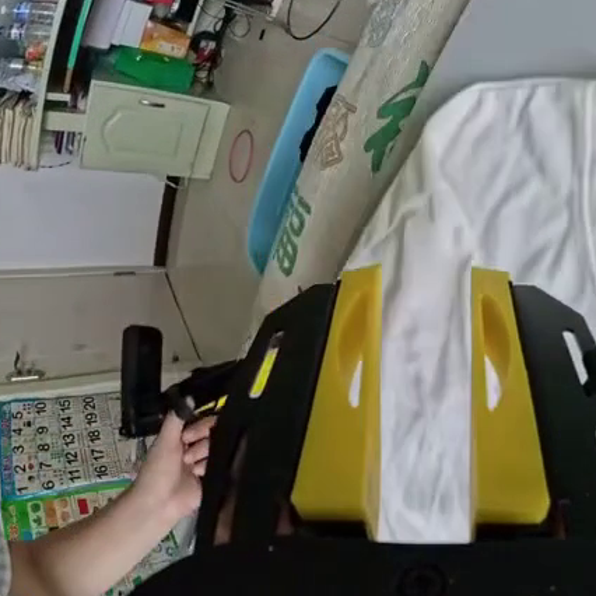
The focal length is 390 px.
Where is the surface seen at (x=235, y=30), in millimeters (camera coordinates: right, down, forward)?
(-393, -1295, 1728)

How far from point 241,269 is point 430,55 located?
4.682ft

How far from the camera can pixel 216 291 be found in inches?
75.02

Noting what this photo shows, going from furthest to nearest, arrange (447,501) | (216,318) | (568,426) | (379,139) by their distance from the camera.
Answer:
(216,318)
(379,139)
(447,501)
(568,426)

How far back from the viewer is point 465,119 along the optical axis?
234 mm

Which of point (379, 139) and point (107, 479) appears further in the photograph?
point (107, 479)

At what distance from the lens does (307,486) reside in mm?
66

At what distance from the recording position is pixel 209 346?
2.056 metres

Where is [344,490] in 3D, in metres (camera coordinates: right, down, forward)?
(0.006, 0.033, 0.064)

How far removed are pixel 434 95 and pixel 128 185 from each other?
238.6cm

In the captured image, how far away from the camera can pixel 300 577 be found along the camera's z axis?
0.049 metres

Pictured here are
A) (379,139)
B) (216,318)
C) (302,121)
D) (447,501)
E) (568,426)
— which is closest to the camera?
(568,426)

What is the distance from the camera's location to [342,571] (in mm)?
48

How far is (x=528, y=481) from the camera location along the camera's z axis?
0.055 meters

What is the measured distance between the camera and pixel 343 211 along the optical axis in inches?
13.76

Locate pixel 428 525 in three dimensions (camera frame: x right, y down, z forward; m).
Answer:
(0.087, 0.172, 0.256)

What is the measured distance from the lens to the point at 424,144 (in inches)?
9.98

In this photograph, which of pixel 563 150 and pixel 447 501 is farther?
pixel 447 501

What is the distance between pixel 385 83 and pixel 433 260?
0.169m

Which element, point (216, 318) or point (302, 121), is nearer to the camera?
point (302, 121)

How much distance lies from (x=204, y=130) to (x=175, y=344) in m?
1.144

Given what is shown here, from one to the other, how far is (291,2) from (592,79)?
151.9 cm

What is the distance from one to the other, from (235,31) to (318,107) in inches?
55.10
